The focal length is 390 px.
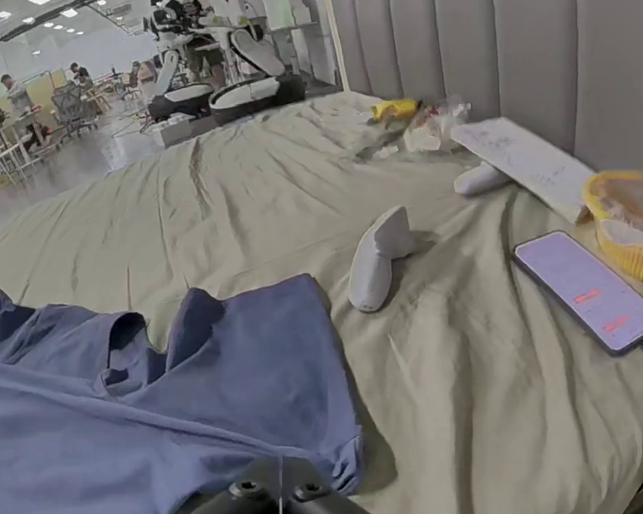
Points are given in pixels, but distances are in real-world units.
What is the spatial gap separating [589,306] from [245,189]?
1.721ft

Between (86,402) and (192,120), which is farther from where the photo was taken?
(192,120)

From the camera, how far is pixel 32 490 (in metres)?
0.226

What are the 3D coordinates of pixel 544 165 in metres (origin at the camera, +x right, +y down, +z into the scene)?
(0.306, -0.129, 0.480)

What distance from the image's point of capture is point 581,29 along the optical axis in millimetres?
405

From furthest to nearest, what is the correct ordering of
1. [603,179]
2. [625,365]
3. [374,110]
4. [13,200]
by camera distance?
[13,200], [374,110], [603,179], [625,365]

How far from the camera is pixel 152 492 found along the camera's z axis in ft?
0.740

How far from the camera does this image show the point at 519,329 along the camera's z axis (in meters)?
0.305

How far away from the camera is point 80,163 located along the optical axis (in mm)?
3766

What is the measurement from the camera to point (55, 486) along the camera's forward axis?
0.756 feet

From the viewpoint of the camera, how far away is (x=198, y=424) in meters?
0.258

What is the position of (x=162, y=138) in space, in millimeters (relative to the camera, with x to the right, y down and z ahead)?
(-1343, -1047, 3129)

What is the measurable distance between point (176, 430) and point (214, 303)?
149mm

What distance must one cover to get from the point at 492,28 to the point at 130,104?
639.1 cm

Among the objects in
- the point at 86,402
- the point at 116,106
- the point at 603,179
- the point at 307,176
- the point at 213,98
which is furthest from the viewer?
the point at 116,106

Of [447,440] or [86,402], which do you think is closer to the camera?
[447,440]

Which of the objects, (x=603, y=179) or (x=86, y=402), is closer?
(x=86, y=402)

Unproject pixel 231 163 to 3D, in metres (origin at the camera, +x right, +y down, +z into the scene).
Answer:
(-0.180, -0.192, 0.776)

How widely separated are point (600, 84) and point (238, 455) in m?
0.599

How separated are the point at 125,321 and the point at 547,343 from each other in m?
0.411

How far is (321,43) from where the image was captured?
351.4cm

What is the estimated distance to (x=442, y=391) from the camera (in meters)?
0.264

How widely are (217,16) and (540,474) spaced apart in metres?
3.029
